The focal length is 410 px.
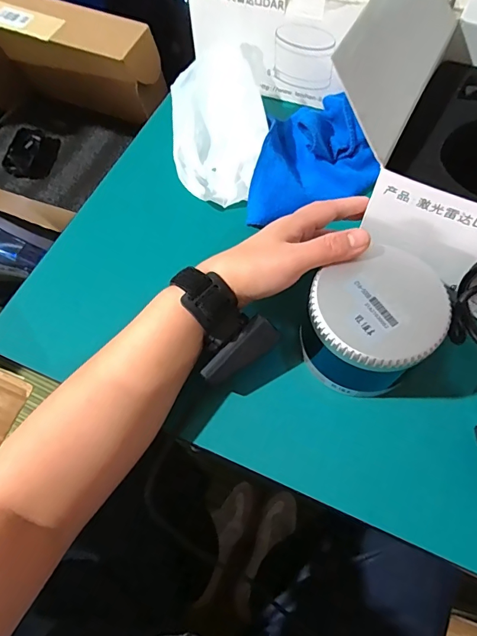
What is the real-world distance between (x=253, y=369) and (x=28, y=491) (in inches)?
7.45

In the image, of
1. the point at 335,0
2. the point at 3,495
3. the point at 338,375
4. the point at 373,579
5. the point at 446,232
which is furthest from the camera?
the point at 373,579

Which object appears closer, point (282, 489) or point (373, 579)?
point (373, 579)

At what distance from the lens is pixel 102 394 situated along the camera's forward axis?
0.29 meters

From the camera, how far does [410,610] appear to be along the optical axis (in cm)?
47.5

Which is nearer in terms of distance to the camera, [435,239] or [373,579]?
[435,239]

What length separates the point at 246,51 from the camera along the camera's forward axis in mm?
443

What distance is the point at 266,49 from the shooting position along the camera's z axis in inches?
18.48

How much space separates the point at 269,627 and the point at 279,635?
0.02 metres

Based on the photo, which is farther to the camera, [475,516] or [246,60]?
[246,60]

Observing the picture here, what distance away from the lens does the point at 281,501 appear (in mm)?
934

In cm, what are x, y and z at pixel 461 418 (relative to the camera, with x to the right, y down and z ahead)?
(18.2, 8.2, 33.5)

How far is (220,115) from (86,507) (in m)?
0.41

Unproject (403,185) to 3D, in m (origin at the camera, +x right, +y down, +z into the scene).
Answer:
(0.120, -0.097, 0.300)

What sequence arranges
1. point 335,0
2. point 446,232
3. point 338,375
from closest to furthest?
point 446,232 < point 338,375 < point 335,0

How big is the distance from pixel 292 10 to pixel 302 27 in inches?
0.75

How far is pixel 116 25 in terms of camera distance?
577 mm

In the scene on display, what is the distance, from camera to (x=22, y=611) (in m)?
0.26

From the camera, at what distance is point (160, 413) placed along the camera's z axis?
0.32 meters

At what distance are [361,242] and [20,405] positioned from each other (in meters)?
0.30

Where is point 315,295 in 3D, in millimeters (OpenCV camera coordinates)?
(56, -16, 302)

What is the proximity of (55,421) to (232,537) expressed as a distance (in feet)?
2.35

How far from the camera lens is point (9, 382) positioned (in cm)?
34.3
